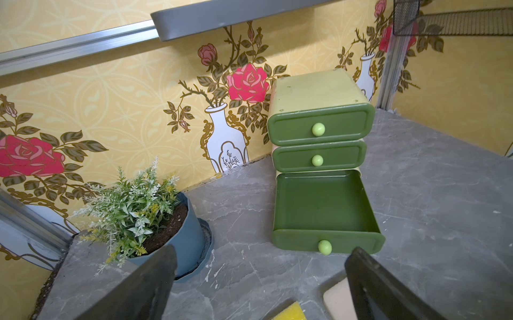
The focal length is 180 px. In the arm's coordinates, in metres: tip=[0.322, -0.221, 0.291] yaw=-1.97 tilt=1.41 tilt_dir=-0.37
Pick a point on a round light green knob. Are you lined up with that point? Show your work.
Round light green knob: at (318, 129)
Spot straight below the gripper: below the picture
Offset right in the picture ≈ 0.102 m
Offset up in the picture ≈ 0.250 m
Picture right, in the arm's axes = (cos(yaw), sin(yaw)) = (cos(-1.97), sin(-1.97)) = (-0.389, -0.921)
Picture up, in the arm's axes = (-sin(yaw), cos(yaw)) = (0.921, -0.389)
Move = offset right * picture right + offset up * picture up = 0.102 * (-0.389, -0.921) + 0.250 * (0.921, -0.389) = (0.191, -0.191) m
Goal = tip + move = (0.322, -0.221) + (0.191, -0.191) = (0.513, -0.412) m
Length of the move = sqrt(0.191^2 + (-0.191)^2) = 0.270 m
Lined up (within 0.02 m)? 0.270 >= 0.02, so no
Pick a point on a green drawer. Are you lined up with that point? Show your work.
Green drawer: at (342, 155)
Spot straight below the gripper: below the picture
Offset right in the picture ≈ 0.151 m
Offset up in the picture ≈ 0.244 m
Picture right, in the arm's axes = (cos(yaw), sin(yaw)) = (cos(-1.97), sin(-1.97)) = (-0.389, -0.921)
Picture up, in the arm's axes = (-sin(yaw), cos(yaw)) = (0.921, -0.389)
Move = offset right * picture right + offset up * picture up = 0.151 * (-0.389, -0.921) + 0.244 * (0.921, -0.389) = (0.166, -0.234) m
Goal = tip + move = (0.322, -0.221) + (0.166, -0.234) = (0.488, -0.455) m
Length of the move = sqrt(0.166^2 + (-0.234)^2) = 0.287 m
Lined up (within 0.02 m)? 0.287 >= 0.02, so no
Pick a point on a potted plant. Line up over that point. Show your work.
Potted plant: at (145, 215)
Spot straight below the gripper: below the picture
Offset right in the picture ≈ -0.202 m
Offset up in the picture ≈ 0.131 m
Picture right, in the arm's axes = (cos(yaw), sin(yaw)) = (cos(-1.97), sin(-1.97)) = (-0.389, -0.921)
Picture up, in the arm's axes = (-sin(yaw), cos(yaw)) = (0.921, -0.389)
Move = offset right * picture right + offset up * picture up = -0.202 * (-0.389, -0.921) + 0.131 * (0.921, -0.389) = (0.199, 0.135) m
Goal = tip + move = (0.322, -0.221) + (0.199, 0.135) = (0.521, -0.086) m
Length of the move = sqrt(0.199^2 + 0.135^2) = 0.240 m
Lined up already (within 0.02 m)? 0.240 >= 0.02, so no
